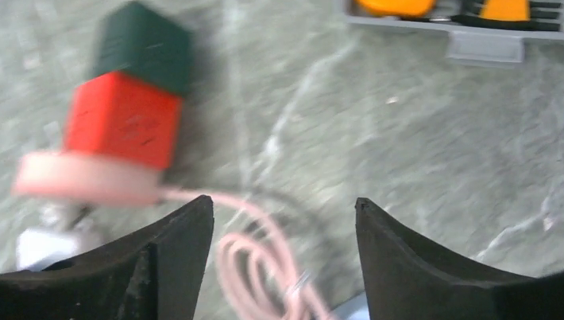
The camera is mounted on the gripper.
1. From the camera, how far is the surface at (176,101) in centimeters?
28.4 cm
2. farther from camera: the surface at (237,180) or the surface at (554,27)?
the surface at (237,180)
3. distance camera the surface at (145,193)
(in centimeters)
28.0 cm
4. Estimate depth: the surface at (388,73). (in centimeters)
25.6 cm
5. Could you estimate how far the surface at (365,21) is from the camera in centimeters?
23.9 cm
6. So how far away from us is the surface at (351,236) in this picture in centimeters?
26.9 cm
